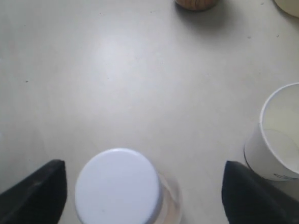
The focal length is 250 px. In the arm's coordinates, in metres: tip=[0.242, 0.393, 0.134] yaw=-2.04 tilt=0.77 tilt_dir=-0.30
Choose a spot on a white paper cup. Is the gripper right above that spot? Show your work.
White paper cup: pixel (284, 133)
Where the gripper would land: (146, 177)
Gap right in the image ~ 0.124 m
Gap up in the image ~ 0.065 m
Image right, in the arm's axes = (cos(yaw), sin(yaw)) = (cos(-2.04), sin(-2.04)) = (-0.452, -0.892)
Image up, in the arm's axes = (-sin(yaw), cos(yaw)) = (0.892, -0.452)
Move = gap right * image right + gap up * image up = 0.124 * (-0.452, -0.892) + 0.065 * (0.892, -0.452) = (0.002, -0.140) m
Goal = tip + move = (0.242, 0.393) + (0.002, -0.140) = (0.244, 0.253) m
Distance to move = sqrt(0.002**2 + (-0.140)**2) = 0.140 m
Lined up (within 0.02 m)? 0.140 >= 0.02, so no
